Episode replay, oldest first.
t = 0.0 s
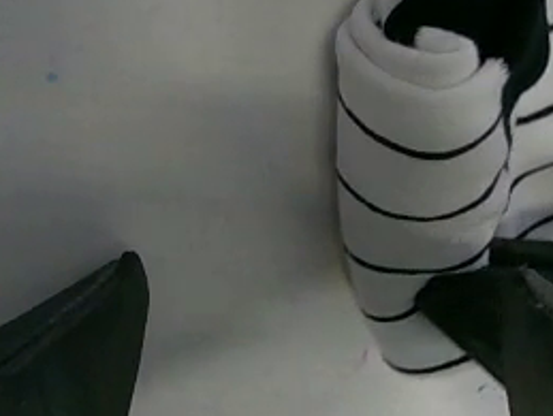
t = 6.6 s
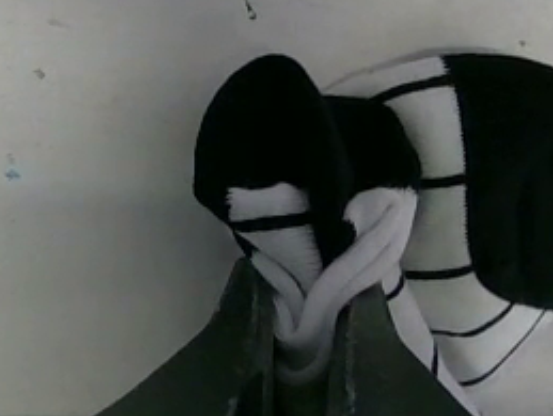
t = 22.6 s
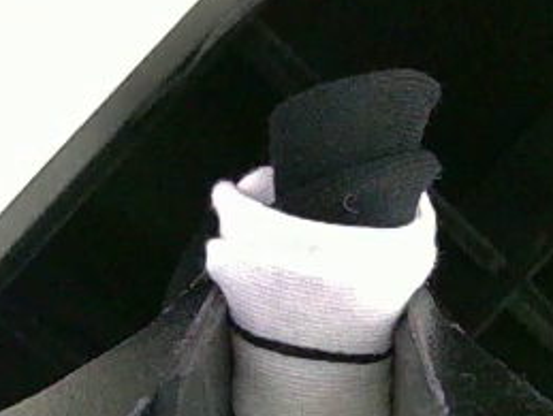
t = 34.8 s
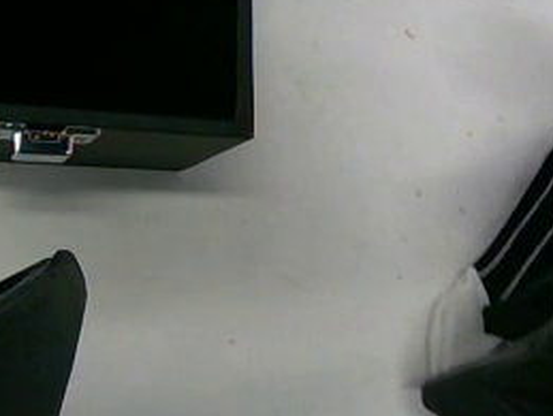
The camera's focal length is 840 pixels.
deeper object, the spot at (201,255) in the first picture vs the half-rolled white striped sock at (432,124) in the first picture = The spot at (201,255) in the first picture
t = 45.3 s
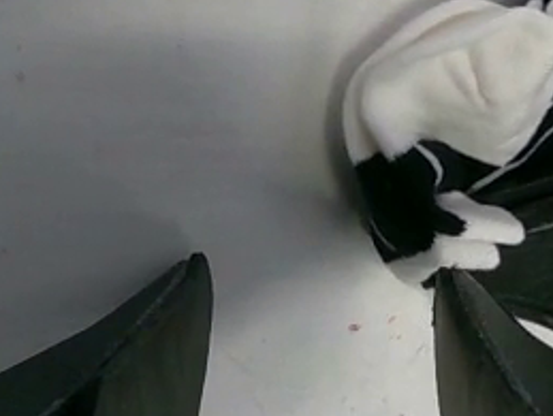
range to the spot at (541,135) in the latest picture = 179 mm
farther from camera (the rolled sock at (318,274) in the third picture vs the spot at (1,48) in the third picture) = The spot at (1,48) in the third picture
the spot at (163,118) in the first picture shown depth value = 148 mm
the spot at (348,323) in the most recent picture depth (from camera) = 188 mm
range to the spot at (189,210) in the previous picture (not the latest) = 338 mm
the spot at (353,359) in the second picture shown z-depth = 98 mm
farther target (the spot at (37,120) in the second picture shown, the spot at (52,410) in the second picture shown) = The spot at (52,410) in the second picture shown
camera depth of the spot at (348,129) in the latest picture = 158 mm
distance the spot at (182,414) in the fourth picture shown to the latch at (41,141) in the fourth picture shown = 131 mm
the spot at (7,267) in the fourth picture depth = 308 mm
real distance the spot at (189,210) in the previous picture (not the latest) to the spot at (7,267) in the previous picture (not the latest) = 71 mm
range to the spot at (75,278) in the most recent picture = 141 mm
